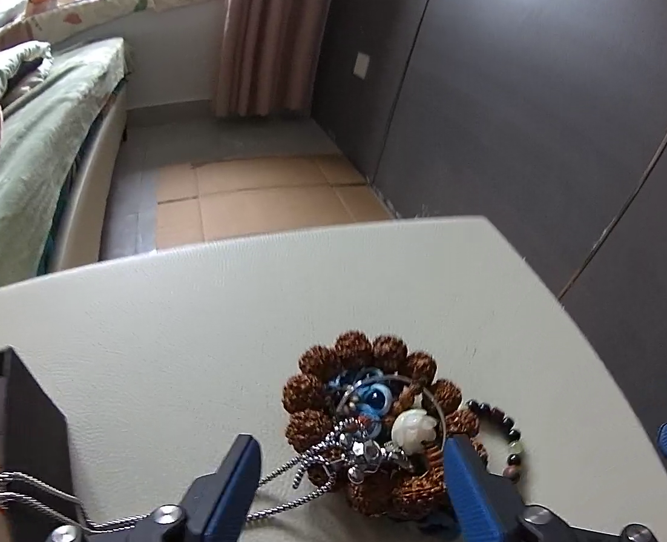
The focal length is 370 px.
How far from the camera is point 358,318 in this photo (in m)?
0.216

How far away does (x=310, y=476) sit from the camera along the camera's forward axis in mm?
129

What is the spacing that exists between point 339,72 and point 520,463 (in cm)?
149.6

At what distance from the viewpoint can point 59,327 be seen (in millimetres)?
175

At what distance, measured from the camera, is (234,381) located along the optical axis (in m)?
0.173

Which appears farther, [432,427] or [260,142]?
[260,142]

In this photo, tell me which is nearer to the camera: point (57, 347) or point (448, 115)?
point (57, 347)

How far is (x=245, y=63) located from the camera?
1300 mm

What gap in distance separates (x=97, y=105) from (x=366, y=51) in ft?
2.859

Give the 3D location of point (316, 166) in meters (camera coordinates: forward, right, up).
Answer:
(1.314, -0.061, 0.381)

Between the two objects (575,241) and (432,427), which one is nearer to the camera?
(432,427)

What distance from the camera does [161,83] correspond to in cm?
135.9

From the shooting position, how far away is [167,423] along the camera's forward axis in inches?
5.91

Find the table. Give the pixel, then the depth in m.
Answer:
(200, 310), 0.201 m

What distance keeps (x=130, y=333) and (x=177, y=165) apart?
1.192 meters

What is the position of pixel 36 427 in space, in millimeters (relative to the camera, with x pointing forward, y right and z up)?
(101, -118, -53)

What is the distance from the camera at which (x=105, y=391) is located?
0.154m

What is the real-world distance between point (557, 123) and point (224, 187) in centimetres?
93.5
